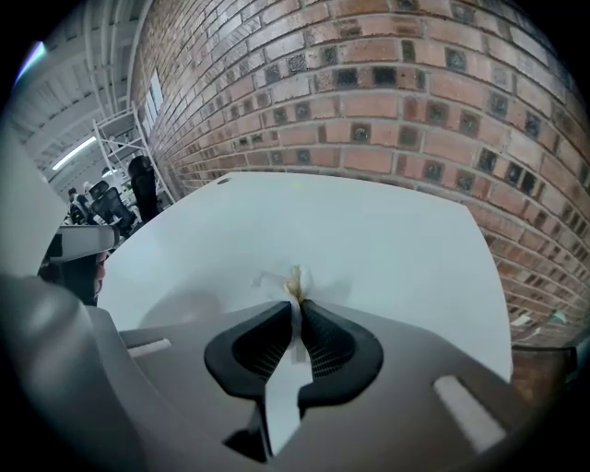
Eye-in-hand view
1. Range to the tissue at column 296, row 280 (m)? Number only.
0.111
2. Of the two, the spot at column 247, row 209 and the spot at column 298, row 330, which is closest to the camera?
spot at column 298, row 330
3. How far do you reckon the tissue at column 296, row 280 is from the spot at column 387, row 118 (m)? Number only.
0.340
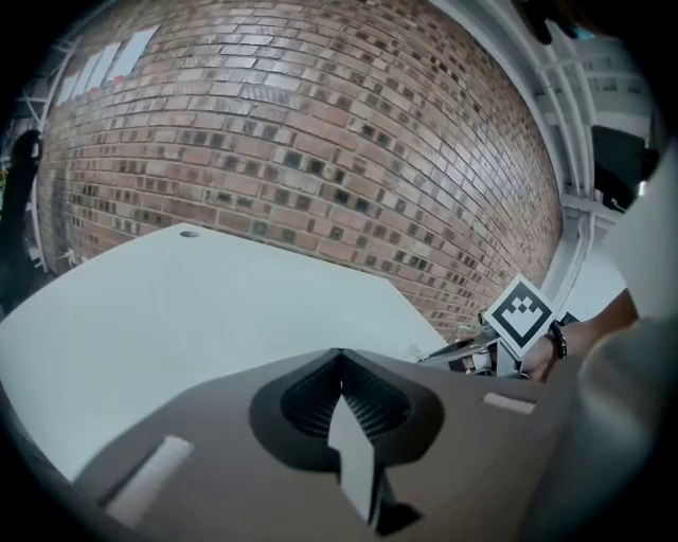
4. Range to the spot at column 376, row 152 (m)? Number only.
0.462
5. Of the two, the brick wall at column 317, row 139 and the spot at column 408, row 332, which is closest to the camera?
spot at column 408, row 332
6. How far do you reckon the brick wall at column 317, row 139 is from the spot at column 376, row 152 (m)? Number only.
0.202
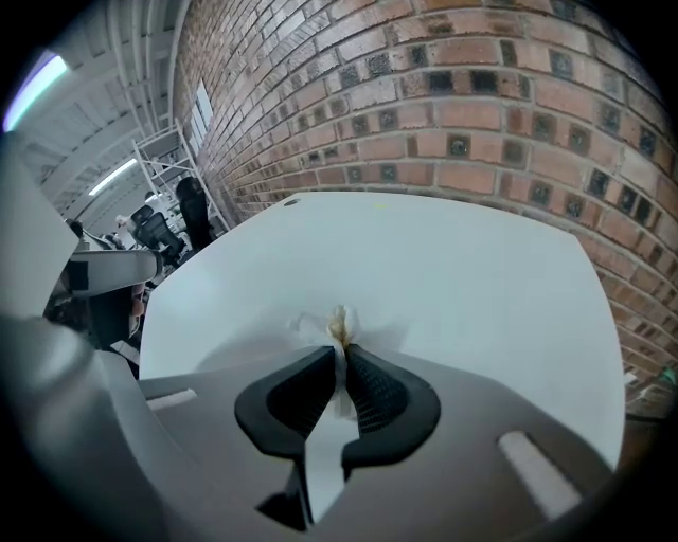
7. Range to the counter at column 478, row 276 (m)? Number only.
0.142
8. Of the two, the spot at column 366, row 134 and the tissue at column 340, row 324, which is closest to the camera?
tissue at column 340, row 324
9. How far do you reckon the tissue at column 340, row 324 is from the spot at column 327, row 348 (m)? Number only.
0.019
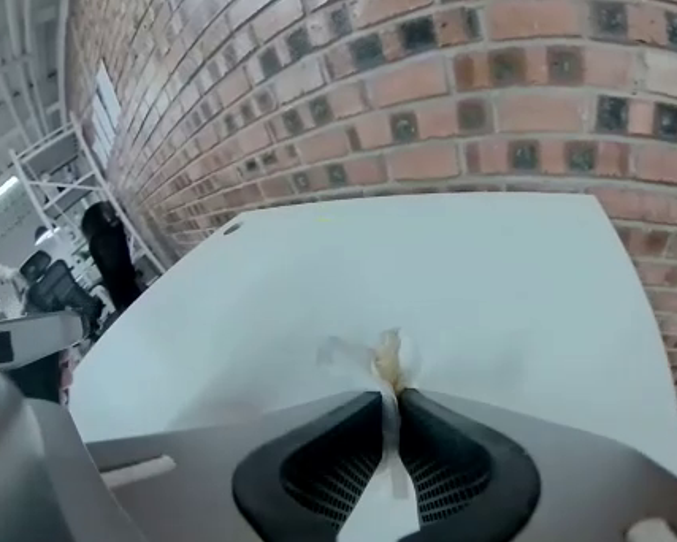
10. Range to the spot at column 221, row 327 (m)? Number only.
0.283
11. Of the two, the spot at column 378, row 135 and the spot at column 497, row 221, which is closest to the camera?
spot at column 497, row 221
12. How far do you reckon the spot at column 497, row 221 is from the spot at column 479, row 62 (m)? Number only.
0.207
